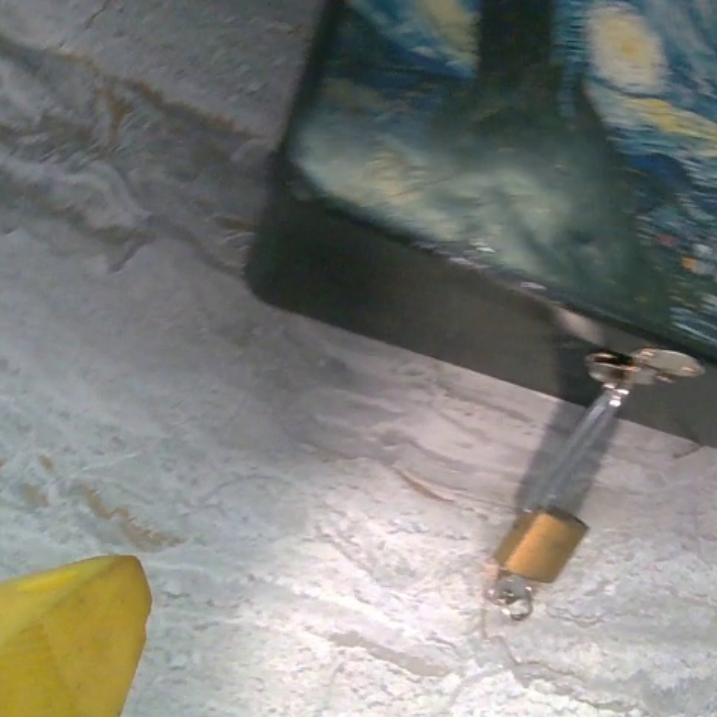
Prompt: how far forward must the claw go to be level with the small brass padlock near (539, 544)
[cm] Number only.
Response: 9.3

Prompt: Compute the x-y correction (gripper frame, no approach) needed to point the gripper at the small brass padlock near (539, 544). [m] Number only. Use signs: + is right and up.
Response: (0.038, -0.080)

